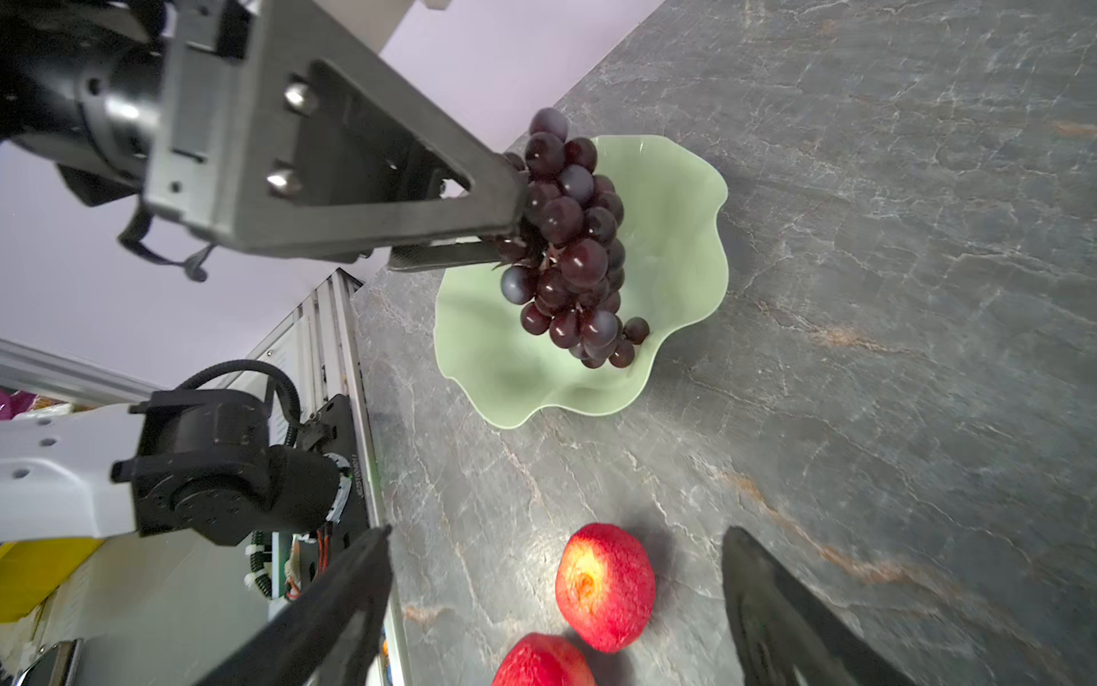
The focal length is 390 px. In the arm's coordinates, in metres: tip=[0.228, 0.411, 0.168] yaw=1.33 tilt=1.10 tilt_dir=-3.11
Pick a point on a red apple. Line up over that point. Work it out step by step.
Red apple: pixel (603, 577)
Spot straight below the gripper: (682, 570)
Offset right in the picture ≈ -0.029 m
Offset up in the picture ≈ -0.004 m
Picture right, in the arm's axes = (cos(yaw), sin(yaw)) = (cos(1.33), sin(1.33)) = (0.238, 0.971)
Picture up, in the arm's axes = (-sin(yaw), cos(yaw)) = (-0.971, 0.238)
Move = offset right × picture right + offset up × picture up = -0.029 × (0.238, 0.971) + (-0.004) × (-0.971, 0.238) = (-0.003, -0.029) m
Goal = tip + move = (0.228, 0.411) + (-0.003, -0.029) = (0.225, 0.382) m
Distance to move = √((-0.003)² + (-0.029)²) = 0.029 m
Lined up before the move (within 0.02 m)? 0.029 ≥ 0.02, so no
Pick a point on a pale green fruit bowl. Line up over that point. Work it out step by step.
Pale green fruit bowl: pixel (516, 375)
Spot straight below the gripper: (682, 570)
Offset right in the picture ≈ -0.098 m
Offset up in the picture ≈ 0.123 m
Picture right, in the arm's axes = (cos(yaw), sin(yaw)) = (cos(1.33), sin(1.33)) = (0.238, 0.971)
Picture up, in the arm's axes = (-sin(yaw), cos(yaw)) = (-0.971, 0.238)
Move = offset right × picture right + offset up × picture up = -0.098 × (0.238, 0.971) + 0.123 × (-0.971, 0.238) = (-0.143, -0.066) m
Goal = tip + move = (0.228, 0.411) + (-0.143, -0.066) = (0.085, 0.345) m
Distance to move = √((-0.143)² + (-0.066)²) = 0.157 m
Lined up before the move (within 0.02 m)? 0.157 ≥ 0.02, so no
